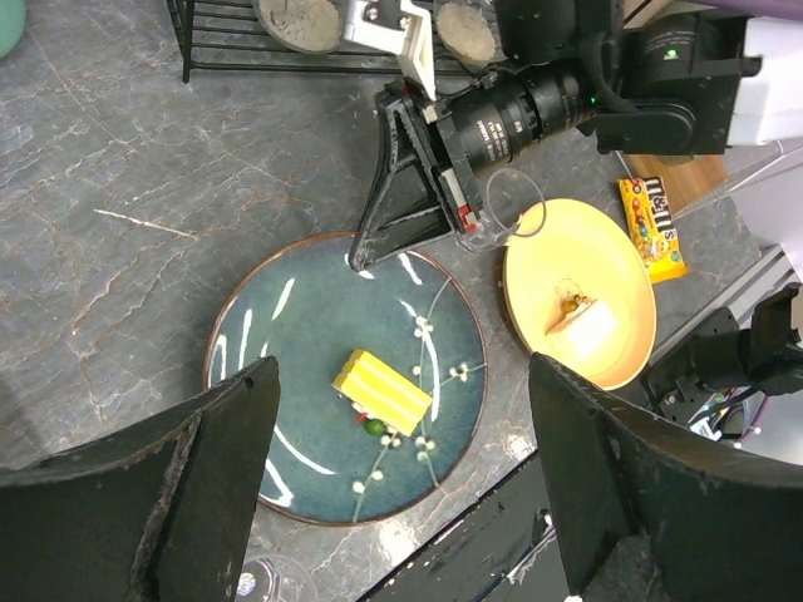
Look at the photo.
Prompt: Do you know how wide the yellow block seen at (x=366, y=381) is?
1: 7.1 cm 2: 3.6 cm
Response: 2

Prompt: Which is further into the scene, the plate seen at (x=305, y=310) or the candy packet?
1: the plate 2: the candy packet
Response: 2

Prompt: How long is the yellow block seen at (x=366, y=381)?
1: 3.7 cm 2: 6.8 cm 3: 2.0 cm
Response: 2

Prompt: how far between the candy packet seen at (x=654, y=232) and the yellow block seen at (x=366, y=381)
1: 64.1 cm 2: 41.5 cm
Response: 2

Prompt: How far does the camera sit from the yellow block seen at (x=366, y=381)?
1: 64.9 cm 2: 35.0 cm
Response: 2

